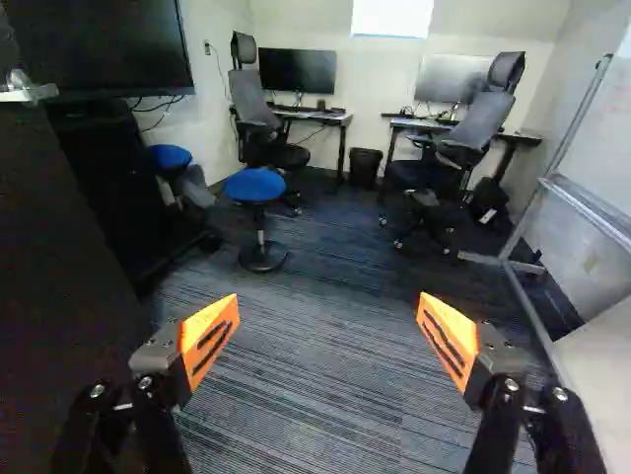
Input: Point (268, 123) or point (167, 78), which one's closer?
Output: point (167, 78)
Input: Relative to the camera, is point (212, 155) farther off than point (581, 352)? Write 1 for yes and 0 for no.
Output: 1
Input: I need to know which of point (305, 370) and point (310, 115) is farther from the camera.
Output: point (310, 115)
